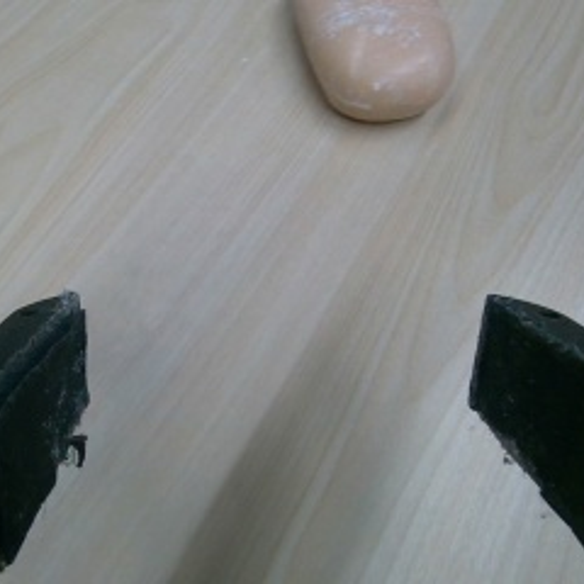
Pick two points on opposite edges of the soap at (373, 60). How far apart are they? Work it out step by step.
Physical size ≈ 5.4 cm
Edge pixels: (310, 60), (453, 60)
Size in the image = 453 − 310 = 143 px
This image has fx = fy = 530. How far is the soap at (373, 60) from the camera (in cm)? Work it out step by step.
Depth = focal length × physical size ÷ size in the image = 530 × 5.4 ÷ 143 = 20.0 cm
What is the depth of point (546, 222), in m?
0.189
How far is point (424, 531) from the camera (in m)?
0.147
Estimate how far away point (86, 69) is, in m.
0.226
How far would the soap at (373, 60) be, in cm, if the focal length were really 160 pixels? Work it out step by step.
Depth = focal length × physical size ÷ size in the image = 160 × 5.4 ÷ 143 = 6.0 cm
